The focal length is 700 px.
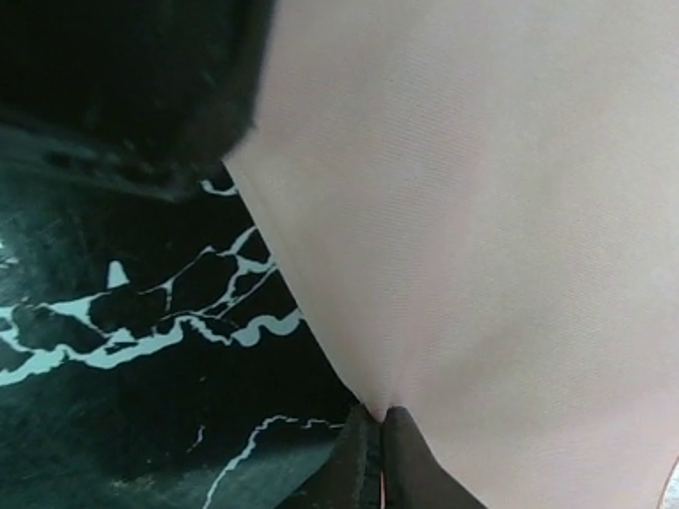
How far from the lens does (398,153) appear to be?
0.135m

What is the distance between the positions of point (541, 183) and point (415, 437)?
2.44 inches

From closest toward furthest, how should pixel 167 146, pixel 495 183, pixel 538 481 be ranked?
pixel 167 146 → pixel 495 183 → pixel 538 481

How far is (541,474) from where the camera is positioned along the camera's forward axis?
0.168m

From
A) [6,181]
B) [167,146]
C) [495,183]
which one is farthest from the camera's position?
[495,183]

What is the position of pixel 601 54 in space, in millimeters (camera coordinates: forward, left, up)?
(141, -53, 40)

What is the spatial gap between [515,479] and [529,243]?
6.1cm

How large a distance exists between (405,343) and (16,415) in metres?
0.075

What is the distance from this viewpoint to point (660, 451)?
0.178 metres

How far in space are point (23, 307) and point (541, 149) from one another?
102 millimetres

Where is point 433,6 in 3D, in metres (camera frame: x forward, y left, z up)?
(0.128, -0.017, 0.044)

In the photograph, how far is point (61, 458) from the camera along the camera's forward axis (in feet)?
0.428

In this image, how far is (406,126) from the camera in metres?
0.134

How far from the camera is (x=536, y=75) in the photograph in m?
0.138

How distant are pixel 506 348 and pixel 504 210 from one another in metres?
0.032

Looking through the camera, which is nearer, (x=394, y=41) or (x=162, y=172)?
(x=162, y=172)

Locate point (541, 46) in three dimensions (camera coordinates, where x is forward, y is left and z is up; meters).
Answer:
(0.137, -0.039, 0.040)

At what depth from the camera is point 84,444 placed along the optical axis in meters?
0.131

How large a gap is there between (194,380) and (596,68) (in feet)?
0.333

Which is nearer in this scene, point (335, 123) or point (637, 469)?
point (335, 123)

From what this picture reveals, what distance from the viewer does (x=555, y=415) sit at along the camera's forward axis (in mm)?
163

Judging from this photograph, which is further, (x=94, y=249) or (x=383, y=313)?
(x=383, y=313)

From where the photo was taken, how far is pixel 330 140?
0.131m
